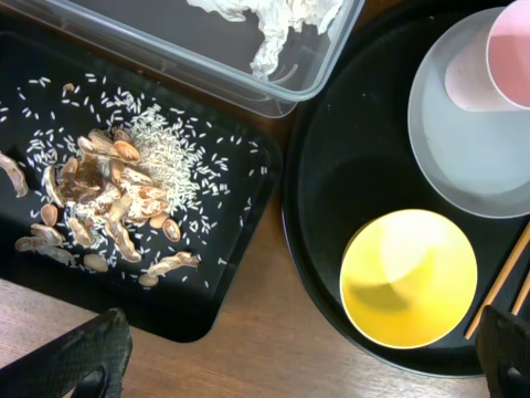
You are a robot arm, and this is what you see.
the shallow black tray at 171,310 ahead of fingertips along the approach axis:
0.18 meters.
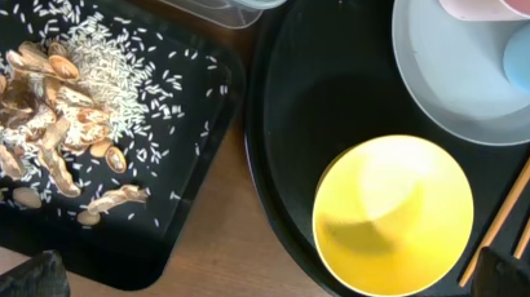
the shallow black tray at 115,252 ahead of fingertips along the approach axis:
0.18 meters.
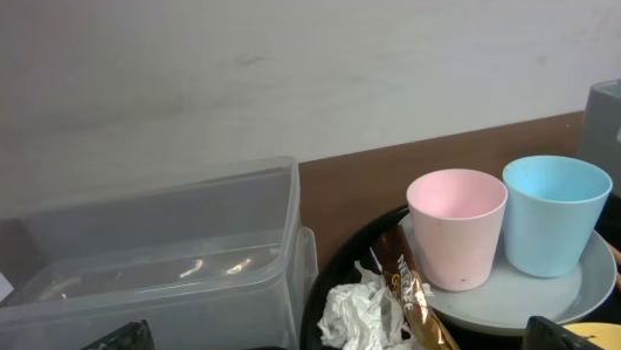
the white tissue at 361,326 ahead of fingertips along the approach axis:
0.14 meters.
